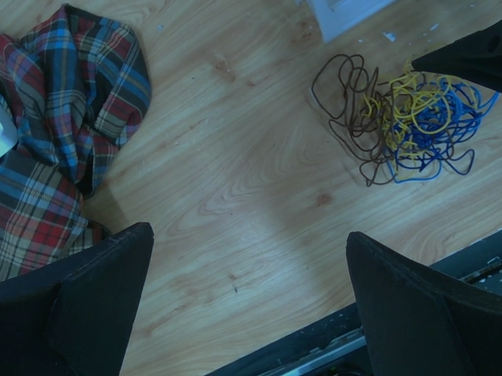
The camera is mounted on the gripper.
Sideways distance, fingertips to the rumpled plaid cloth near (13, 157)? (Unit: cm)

Left: 21.8 cm

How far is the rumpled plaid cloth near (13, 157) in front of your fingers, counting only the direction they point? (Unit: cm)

13.6 cm

